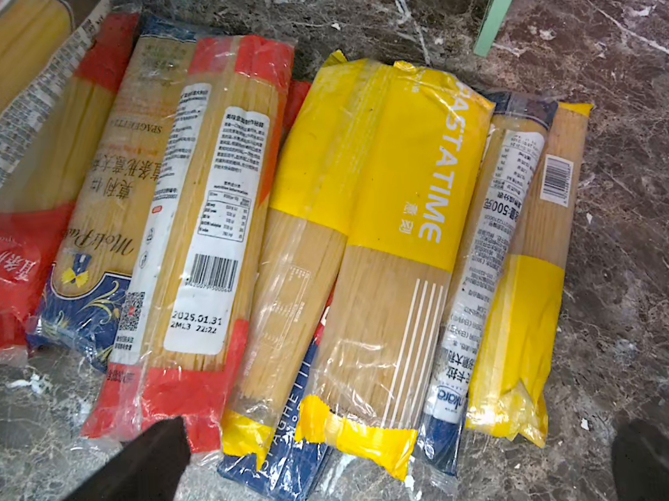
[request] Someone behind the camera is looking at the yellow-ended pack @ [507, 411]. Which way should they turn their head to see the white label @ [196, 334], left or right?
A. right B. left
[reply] B.
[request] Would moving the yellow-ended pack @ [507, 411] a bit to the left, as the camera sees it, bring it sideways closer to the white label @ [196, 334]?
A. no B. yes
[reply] B.
